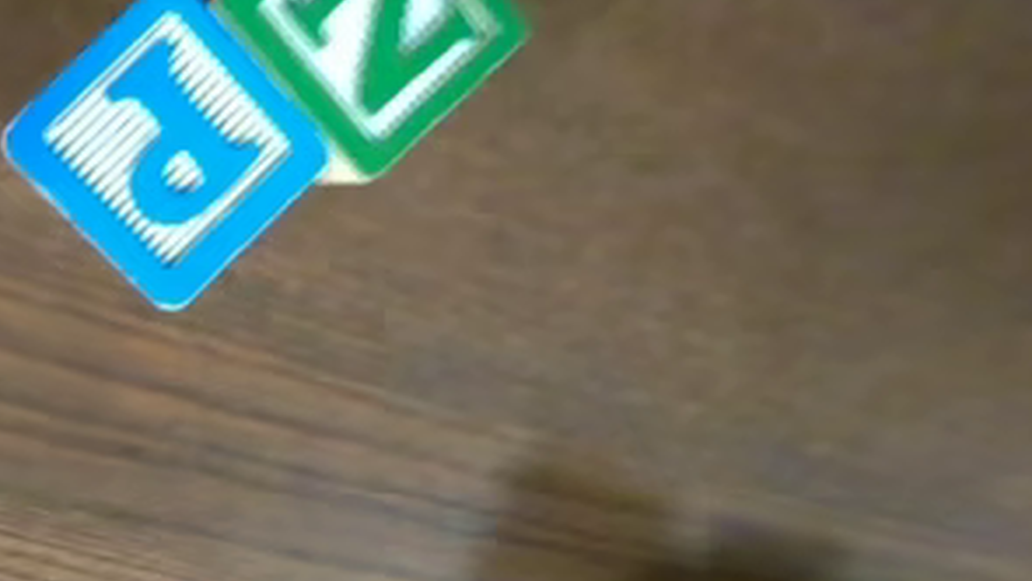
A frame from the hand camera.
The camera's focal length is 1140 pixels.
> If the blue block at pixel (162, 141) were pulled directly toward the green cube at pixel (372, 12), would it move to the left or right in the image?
Right
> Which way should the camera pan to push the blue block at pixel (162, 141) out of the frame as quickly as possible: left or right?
Right
